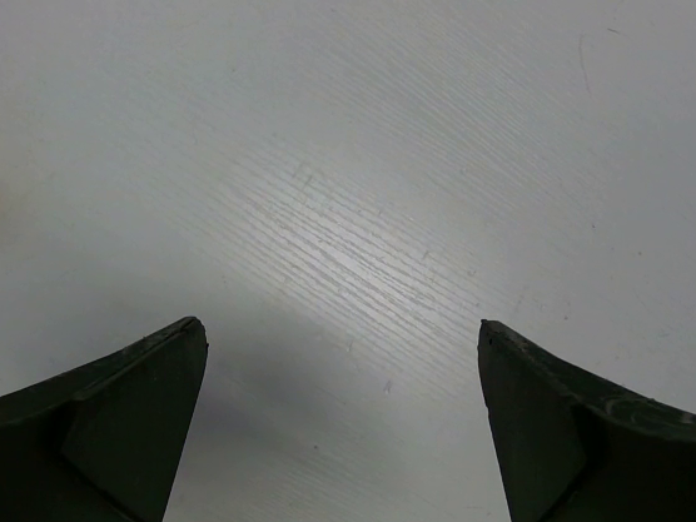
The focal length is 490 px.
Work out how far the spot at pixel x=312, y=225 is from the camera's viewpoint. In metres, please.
Approx. 0.276 metres.
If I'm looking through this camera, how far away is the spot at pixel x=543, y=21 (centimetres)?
Approx. 30.7 centimetres.
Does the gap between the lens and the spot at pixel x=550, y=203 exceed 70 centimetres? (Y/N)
N.
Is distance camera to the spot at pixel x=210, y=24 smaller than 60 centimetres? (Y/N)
Y.
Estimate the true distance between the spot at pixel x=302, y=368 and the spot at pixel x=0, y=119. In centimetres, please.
Approx. 20.2 centimetres.
